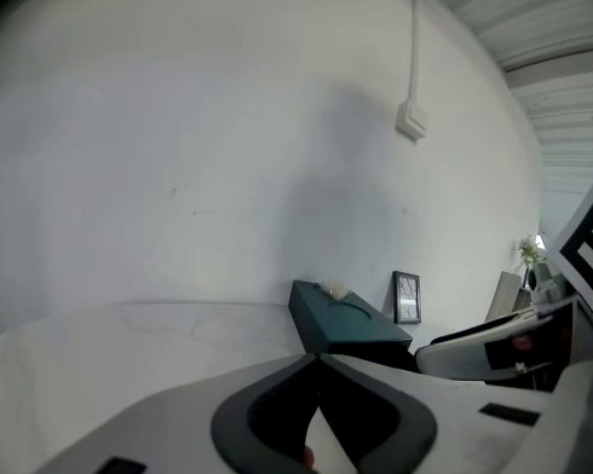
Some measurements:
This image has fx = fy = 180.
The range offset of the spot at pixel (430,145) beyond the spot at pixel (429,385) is 43.3 centimetres.
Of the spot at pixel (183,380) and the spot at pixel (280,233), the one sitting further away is the spot at pixel (280,233).
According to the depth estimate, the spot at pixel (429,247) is 50.6 centimetres from the camera.
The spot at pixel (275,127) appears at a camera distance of 38.5 centimetres.
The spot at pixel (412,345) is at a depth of 33.2 centimetres.
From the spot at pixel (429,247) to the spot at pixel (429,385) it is 59.5 centimetres.
